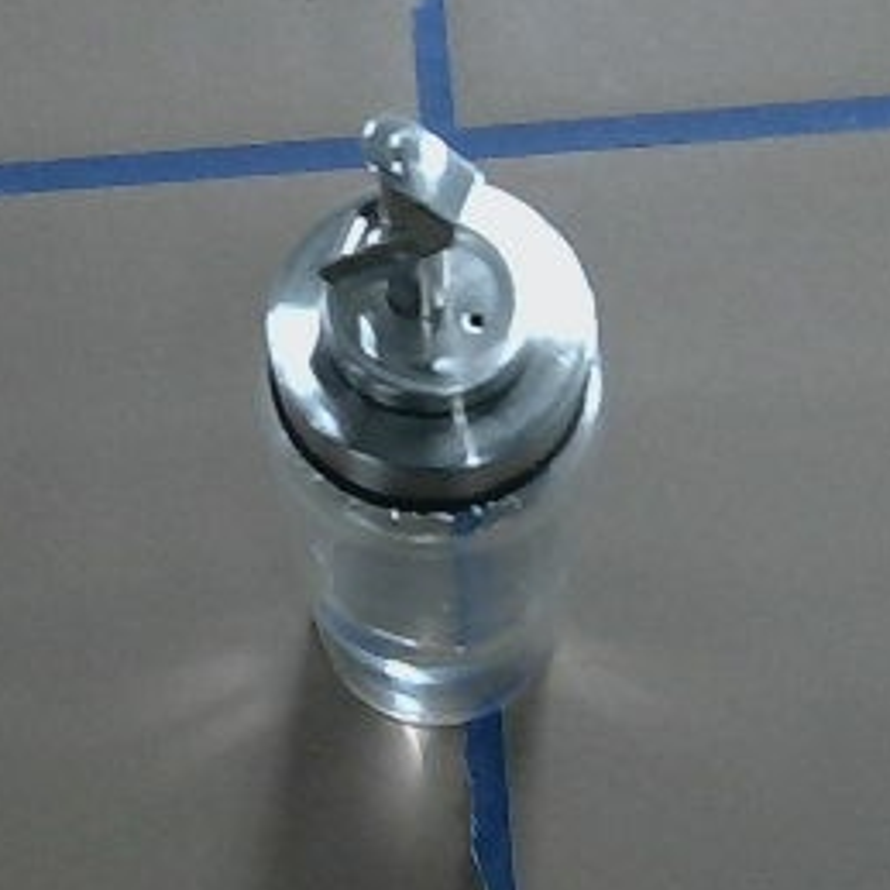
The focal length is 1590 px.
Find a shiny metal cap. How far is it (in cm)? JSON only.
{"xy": [431, 314], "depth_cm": 23.8}
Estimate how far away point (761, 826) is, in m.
0.380
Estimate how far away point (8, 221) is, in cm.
44.5
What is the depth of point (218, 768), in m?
0.392
